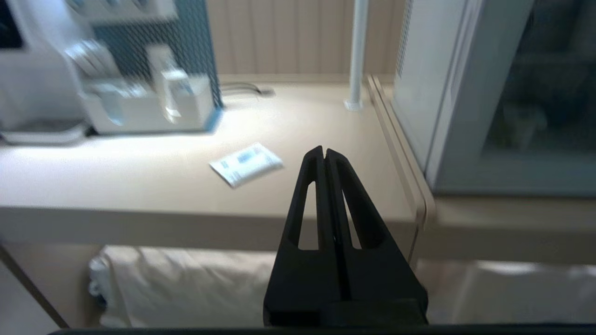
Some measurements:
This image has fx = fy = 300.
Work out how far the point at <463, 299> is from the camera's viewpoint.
74.1 centimeters.
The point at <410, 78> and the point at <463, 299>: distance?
54.5 centimeters.
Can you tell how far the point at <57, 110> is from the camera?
78.2 centimeters.
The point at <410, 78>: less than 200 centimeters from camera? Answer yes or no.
Yes.
